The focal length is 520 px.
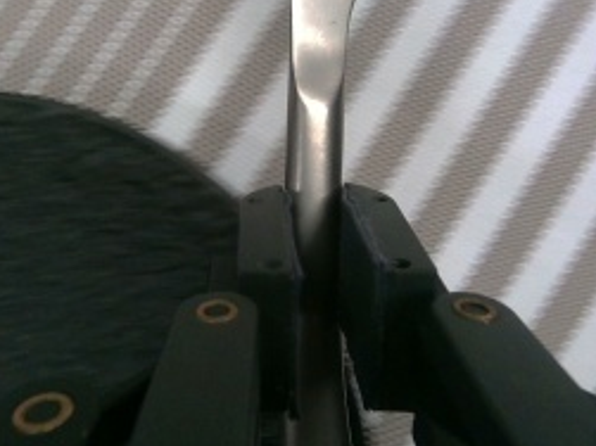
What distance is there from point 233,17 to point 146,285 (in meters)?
0.083

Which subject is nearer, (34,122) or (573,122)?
(34,122)

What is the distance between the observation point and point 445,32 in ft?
0.505

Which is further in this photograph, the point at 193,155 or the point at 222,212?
the point at 193,155

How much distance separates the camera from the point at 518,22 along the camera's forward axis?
0.155m

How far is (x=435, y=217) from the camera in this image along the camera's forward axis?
153 millimetres

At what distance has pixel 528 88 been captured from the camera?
155 millimetres

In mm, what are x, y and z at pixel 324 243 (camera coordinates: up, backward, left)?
(-4, -98, -5)

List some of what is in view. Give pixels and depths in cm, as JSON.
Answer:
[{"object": "cutlery", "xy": [316, 93], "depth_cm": 9.2}]

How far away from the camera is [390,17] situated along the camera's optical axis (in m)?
0.153

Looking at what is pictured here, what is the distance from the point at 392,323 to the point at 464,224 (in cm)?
8.9

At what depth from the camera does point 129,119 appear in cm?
15.0

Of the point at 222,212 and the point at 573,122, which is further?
the point at 573,122

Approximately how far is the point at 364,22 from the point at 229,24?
0.041 meters

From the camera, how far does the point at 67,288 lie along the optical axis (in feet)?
0.448

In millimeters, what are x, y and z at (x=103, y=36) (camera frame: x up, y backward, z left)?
(56, -150, 59)

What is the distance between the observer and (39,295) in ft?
0.448
